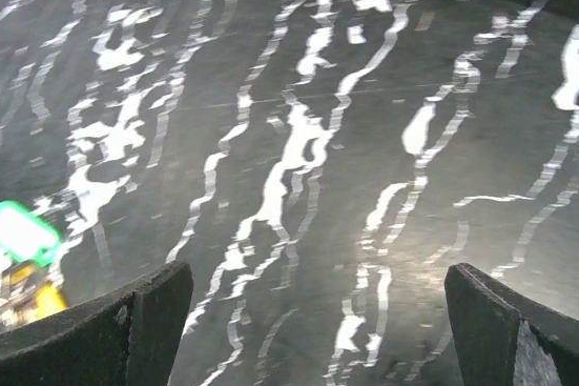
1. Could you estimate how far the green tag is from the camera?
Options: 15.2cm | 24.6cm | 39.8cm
24.6cm
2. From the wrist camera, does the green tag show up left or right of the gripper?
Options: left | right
left
